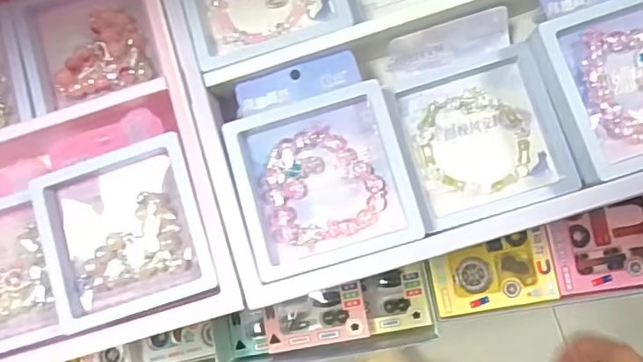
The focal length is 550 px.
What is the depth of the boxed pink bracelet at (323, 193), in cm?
30.4
